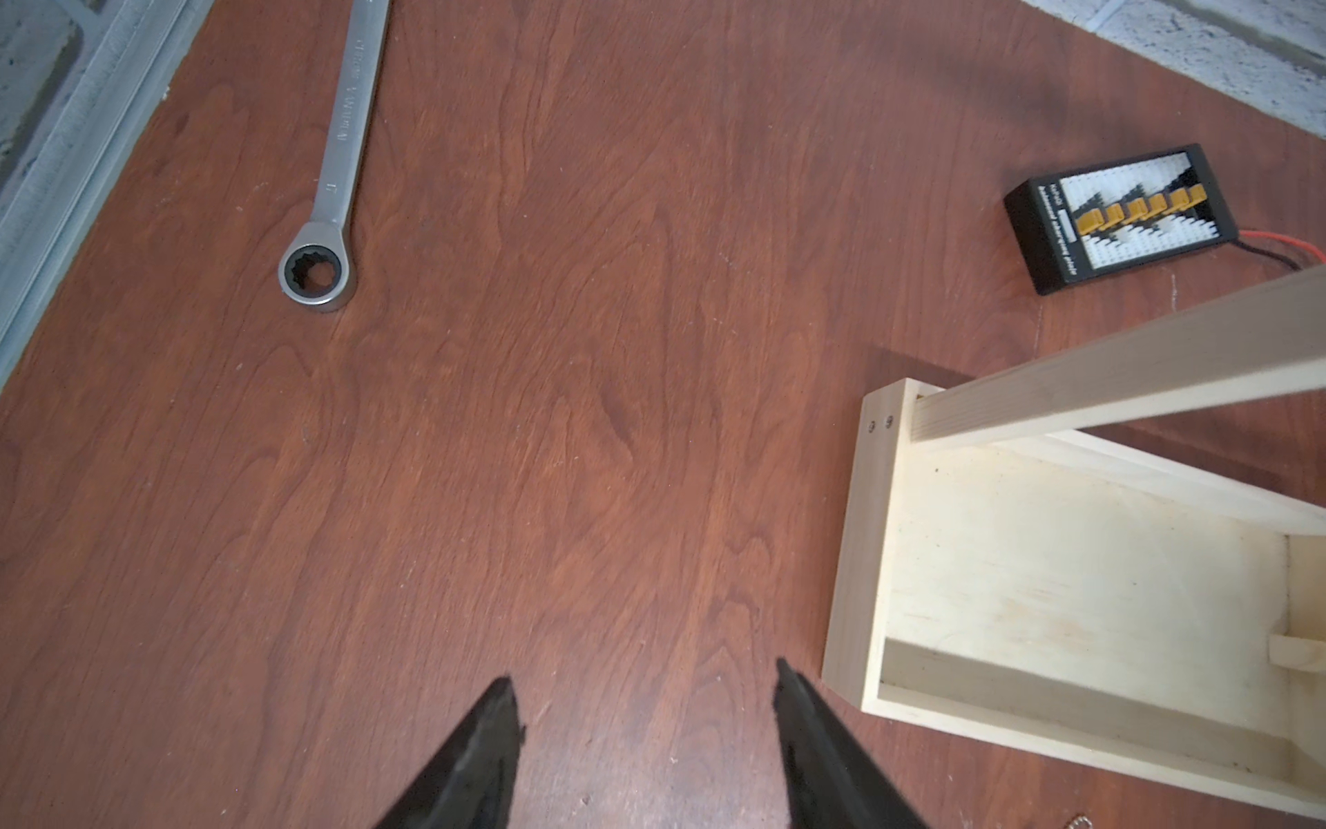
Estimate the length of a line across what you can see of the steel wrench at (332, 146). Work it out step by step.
Real size ≈ 14.0 cm
Opposite edges: (313, 308), (344, 51)
Size in the image = √((344 − 313)² + (308 − 51)²) = 259 px
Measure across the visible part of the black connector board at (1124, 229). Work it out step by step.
Real size ≈ 6.7 cm
Opposite edges: (1105, 163), (1135, 266)
Size in the image = √((1135 − 1105)² + (266 − 163)²) = 107 px
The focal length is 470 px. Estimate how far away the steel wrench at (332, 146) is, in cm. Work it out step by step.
Depth = focal length × real size ÷ size in the image = 470 × 14.0 ÷ 259 = 25.4 cm
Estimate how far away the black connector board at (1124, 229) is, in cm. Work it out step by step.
Depth = focal length × real size ÷ size in the image = 470 × 6.7 ÷ 107 = 29.4 cm
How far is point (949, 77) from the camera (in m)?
0.32
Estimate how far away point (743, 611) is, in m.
0.25
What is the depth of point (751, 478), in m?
0.26
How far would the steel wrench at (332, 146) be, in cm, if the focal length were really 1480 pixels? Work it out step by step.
Depth = focal length × real size ÷ size in the image = 1480 × 14.0 ÷ 259 = 80.0 cm
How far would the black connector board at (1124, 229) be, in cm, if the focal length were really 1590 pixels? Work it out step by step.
Depth = focal length × real size ÷ size in the image = 1590 × 6.7 ÷ 107 = 99.6 cm
